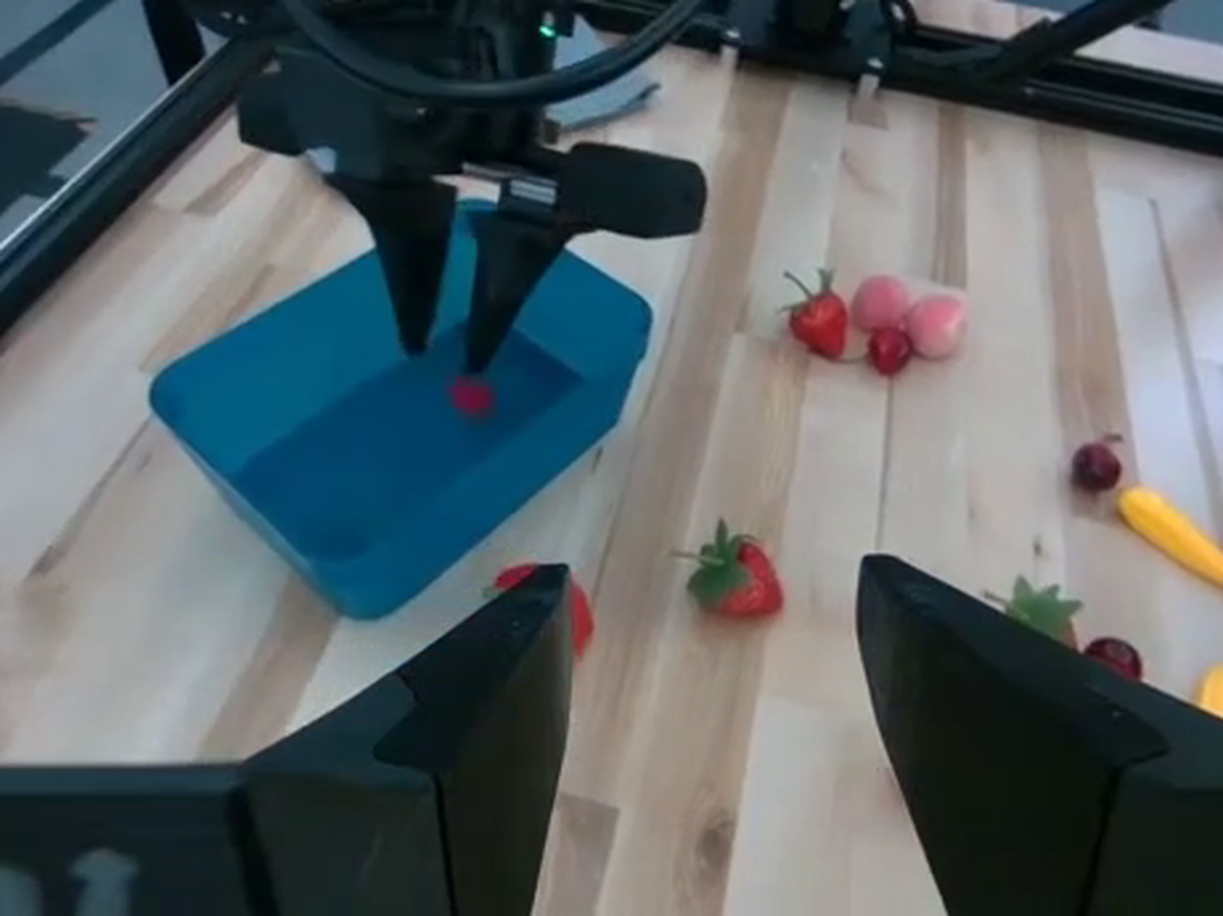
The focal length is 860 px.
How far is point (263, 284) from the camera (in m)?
0.47
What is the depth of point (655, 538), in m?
0.39
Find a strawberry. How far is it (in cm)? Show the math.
Location: (734, 586)
Opposite edges: (704, 545), (763, 613)
Size in the image = √((763 - 704)² + (613 - 545)²) = 90 px
Real size ≈ 3.8 cm
Distance = focal length × real size / size in the image = 860 × 3.8 / 90 = 36.3 cm
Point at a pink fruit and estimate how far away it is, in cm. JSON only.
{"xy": [880, 303], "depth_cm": 47.2}
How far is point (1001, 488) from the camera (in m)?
0.43
